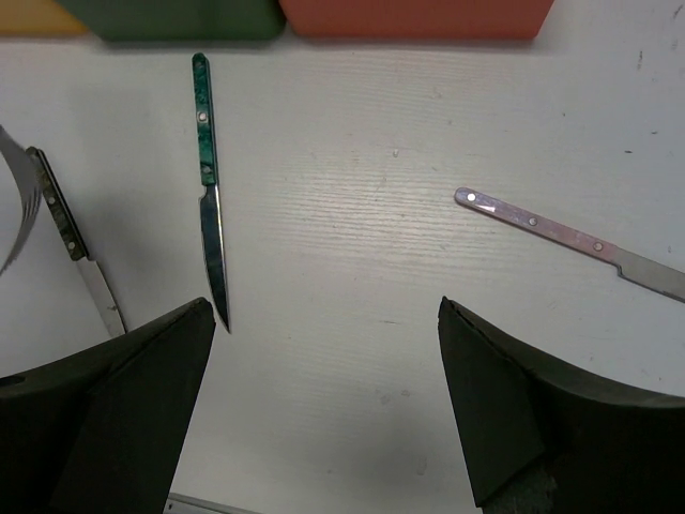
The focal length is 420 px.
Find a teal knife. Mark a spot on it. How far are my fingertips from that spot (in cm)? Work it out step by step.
Where the fingertips would meet: pixel (324, 310), depth ≈ 14.9 cm
Teal knife: pixel (209, 214), depth ≈ 34.1 cm
Forward = object depth - fingertip depth = 34.1 - 14.9 = 19.2 cm
Right of the fingertips ≈ -10.2 cm
Down from the fingertips ≈ -5.6 cm
Distance = √(forward² + right² + down²) = √(19.2² + (-10.2)² + (-5.6)²) = 22.5 cm
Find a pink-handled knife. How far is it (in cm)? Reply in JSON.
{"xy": [578, 241], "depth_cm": 29.2}
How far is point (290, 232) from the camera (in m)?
0.33
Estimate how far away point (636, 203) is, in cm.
29.0
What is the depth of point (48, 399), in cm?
6.7
